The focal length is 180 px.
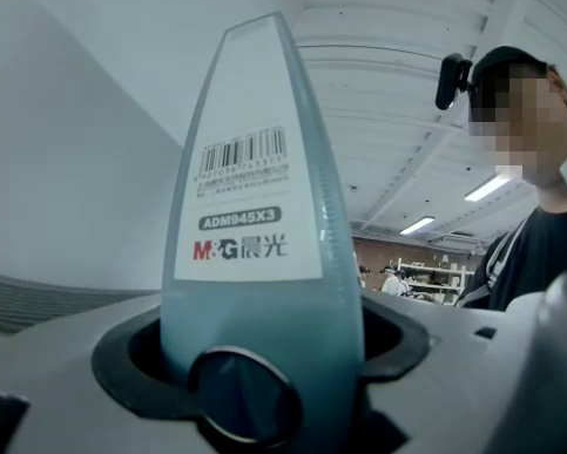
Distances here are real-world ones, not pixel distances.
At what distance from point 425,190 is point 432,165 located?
2.629 ft

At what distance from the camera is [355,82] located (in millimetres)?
1222

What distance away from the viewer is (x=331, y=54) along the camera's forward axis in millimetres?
1013

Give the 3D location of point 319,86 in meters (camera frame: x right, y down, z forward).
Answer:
(0.365, -1.315, 1.348)

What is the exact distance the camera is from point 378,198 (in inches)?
135.93

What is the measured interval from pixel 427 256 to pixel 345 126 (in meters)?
5.35

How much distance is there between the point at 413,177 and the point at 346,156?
99.9 centimetres

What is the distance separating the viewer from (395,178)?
2582 millimetres

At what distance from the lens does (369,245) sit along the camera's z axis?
17.297 ft

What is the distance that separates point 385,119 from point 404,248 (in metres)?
4.78

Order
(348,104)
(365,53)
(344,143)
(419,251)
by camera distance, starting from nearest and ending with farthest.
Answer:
(365,53) < (348,104) < (344,143) < (419,251)

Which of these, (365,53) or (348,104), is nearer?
(365,53)

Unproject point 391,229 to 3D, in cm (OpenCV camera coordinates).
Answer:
(335.0, 13.8, 510.9)

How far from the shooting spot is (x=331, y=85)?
4.293 feet

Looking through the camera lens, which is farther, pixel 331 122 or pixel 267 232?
pixel 331 122

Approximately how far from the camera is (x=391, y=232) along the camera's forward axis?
5.01 meters

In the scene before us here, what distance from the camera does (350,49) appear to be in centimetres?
93.8

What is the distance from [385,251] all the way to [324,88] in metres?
5.12

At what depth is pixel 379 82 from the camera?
1.15 meters

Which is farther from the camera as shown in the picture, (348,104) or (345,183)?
(345,183)

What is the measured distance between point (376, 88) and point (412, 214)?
3.48 metres

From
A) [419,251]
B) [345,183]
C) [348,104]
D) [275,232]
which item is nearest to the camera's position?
[275,232]

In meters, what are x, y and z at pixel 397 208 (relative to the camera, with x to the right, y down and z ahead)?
(2.581, -0.368, 3.650)
